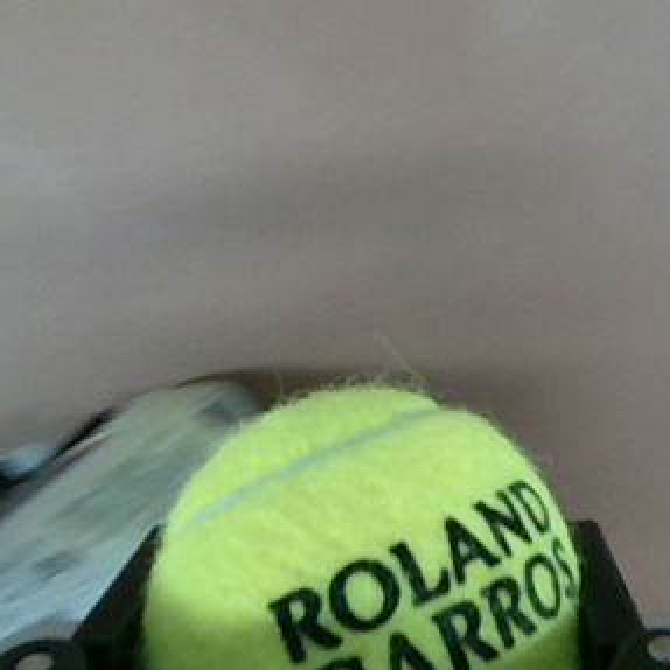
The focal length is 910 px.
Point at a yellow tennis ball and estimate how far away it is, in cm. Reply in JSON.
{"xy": [365, 584], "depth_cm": 10.9}
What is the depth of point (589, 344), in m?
0.368
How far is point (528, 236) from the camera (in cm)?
36.6
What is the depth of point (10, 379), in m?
0.404
